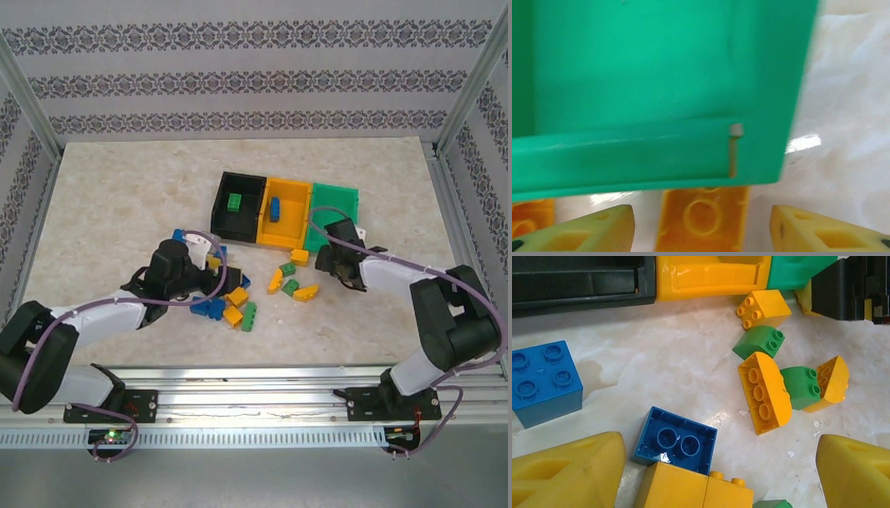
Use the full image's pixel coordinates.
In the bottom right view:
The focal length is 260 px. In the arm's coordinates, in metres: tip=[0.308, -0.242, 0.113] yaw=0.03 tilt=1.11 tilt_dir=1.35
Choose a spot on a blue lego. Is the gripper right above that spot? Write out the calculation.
Blue lego: pixel (674, 439)
Spot straight below the gripper: (665, 473)
Gap right in the image ≈ 0.006 m
Gap up in the image ≈ 0.022 m
Image right, in the arm's axes = (cos(yaw), sin(yaw)) = (cos(0.03), sin(0.03)) = (1.000, 0.030)
Image up, in the arm's axes = (-sin(yaw), cos(yaw)) = (-0.030, 1.000)
Move = gap right × image right + gap up × image up = 0.006 × (1.000, 0.030) + 0.022 × (-0.030, 1.000) = (0.005, 0.022) m
Goal = tip + move = (0.308, -0.242) + (0.005, 0.022) = (0.313, -0.220) m
Length of the move = √(0.005² + 0.022²) = 0.023 m
Lined up (within 0.02 m)? 0.023 ≥ 0.02, so no
